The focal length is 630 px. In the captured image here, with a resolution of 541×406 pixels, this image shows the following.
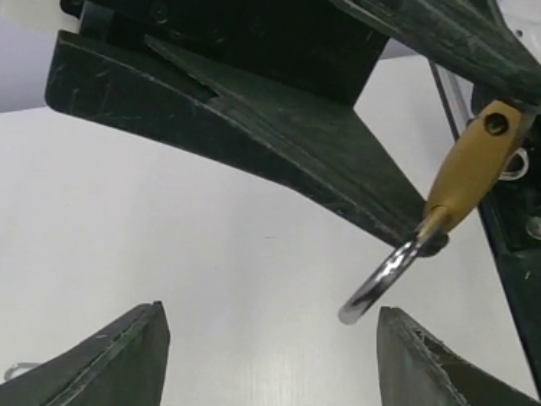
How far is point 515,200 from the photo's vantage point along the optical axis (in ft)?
2.025

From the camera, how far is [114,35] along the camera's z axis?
0.185 meters

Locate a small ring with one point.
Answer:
(19, 369)

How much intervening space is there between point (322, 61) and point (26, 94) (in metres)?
0.848

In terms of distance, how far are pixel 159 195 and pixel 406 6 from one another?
603 millimetres

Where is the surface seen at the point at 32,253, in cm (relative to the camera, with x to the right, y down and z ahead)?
(-25.9, 5.6, 68.8)

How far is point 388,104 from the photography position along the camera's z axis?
77.8cm

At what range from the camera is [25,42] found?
2.902 ft

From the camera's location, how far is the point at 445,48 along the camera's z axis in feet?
0.469

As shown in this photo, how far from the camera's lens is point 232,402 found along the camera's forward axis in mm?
519

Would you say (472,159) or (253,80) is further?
(253,80)

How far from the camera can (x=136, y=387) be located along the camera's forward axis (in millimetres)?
119

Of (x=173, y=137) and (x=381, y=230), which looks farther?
(x=173, y=137)

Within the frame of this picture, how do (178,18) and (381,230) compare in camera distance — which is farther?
(178,18)

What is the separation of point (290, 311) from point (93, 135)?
0.402 metres

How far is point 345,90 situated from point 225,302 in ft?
1.407

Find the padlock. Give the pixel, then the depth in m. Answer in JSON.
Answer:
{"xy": [472, 166], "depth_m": 0.157}

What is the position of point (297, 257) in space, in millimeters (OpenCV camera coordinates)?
(28, 55, 624)

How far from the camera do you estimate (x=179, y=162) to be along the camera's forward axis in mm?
763
